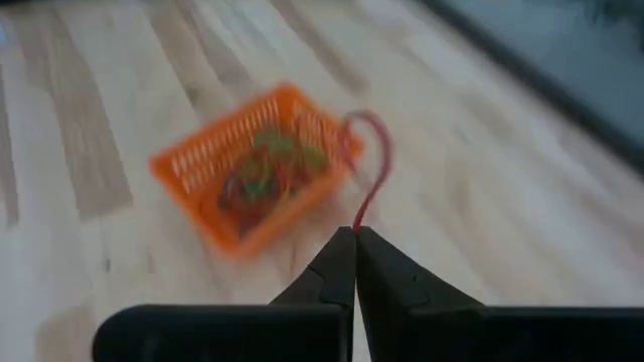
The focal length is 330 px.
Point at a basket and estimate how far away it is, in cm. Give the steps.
Position in the image: (191, 167)
Edge pixels: (189, 218), (323, 111)
Size in pixels = sqrt((323 - 189)^2 + (218 - 111)^2) = 171 px
Actual size: about 15.1 cm
Distance = focal length * actual size / size in pixels = 330 * 15.1 / 171 = 29.1 cm
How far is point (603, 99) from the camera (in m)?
0.426
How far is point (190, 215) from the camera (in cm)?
26.2
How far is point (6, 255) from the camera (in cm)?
27.4
